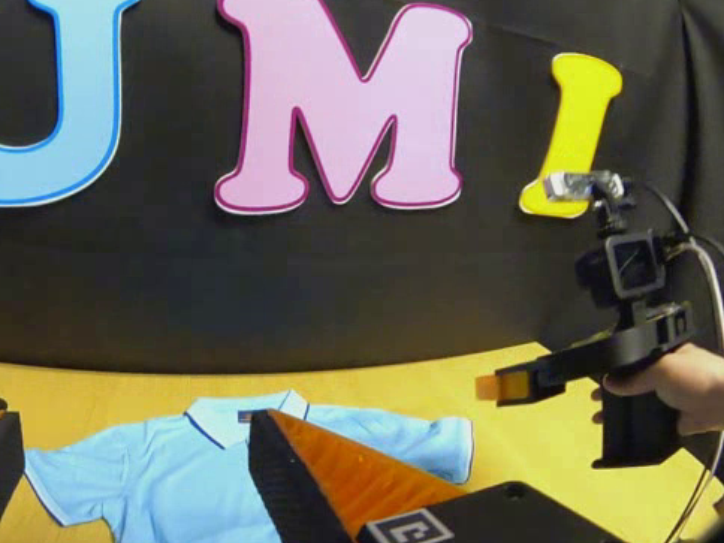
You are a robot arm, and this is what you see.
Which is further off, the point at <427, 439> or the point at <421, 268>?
the point at <421, 268>
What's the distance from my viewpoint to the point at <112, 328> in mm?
595 mm
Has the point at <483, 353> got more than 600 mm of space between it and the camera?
yep
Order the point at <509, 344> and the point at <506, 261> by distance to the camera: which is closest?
the point at <506, 261>
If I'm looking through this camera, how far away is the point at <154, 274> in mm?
565 mm
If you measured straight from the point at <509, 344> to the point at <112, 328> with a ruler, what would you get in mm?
703 mm
